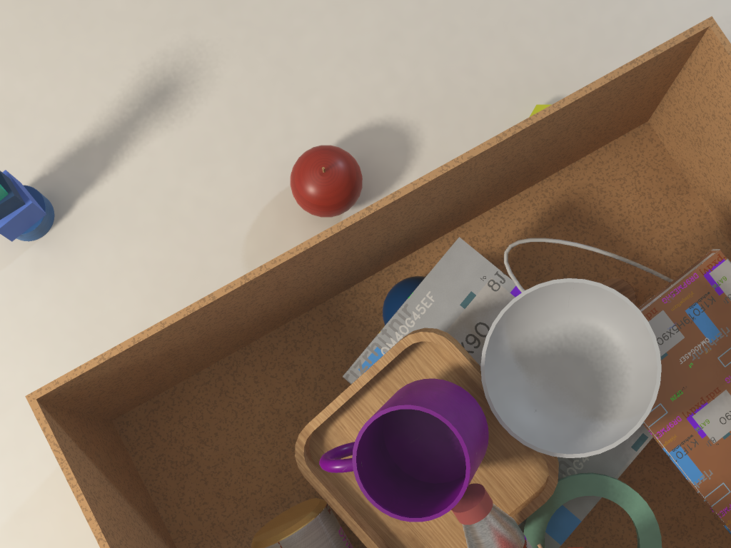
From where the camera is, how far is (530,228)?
3.433ft

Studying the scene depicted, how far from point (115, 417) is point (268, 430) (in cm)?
14.3

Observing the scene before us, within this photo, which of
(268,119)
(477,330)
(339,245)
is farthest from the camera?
(268,119)

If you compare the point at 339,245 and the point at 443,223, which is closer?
the point at 339,245

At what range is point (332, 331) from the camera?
3.386 feet

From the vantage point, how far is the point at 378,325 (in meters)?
1.032

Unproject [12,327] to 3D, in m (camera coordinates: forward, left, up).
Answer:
(1.046, 0.337, -0.051)

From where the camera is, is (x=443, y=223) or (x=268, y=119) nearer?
(x=443, y=223)

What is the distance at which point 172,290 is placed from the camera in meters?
1.048

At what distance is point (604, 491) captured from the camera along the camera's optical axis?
0.890m

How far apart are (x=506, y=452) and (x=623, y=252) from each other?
255mm

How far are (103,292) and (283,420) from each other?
21.4cm

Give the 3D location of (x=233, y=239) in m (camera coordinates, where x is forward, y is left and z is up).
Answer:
(1.057, 0.127, 0.033)

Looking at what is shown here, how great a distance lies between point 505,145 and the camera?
2.805 feet

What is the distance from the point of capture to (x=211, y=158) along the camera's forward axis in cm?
107.4

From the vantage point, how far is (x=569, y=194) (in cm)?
105.2

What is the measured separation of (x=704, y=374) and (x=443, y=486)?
23.0cm
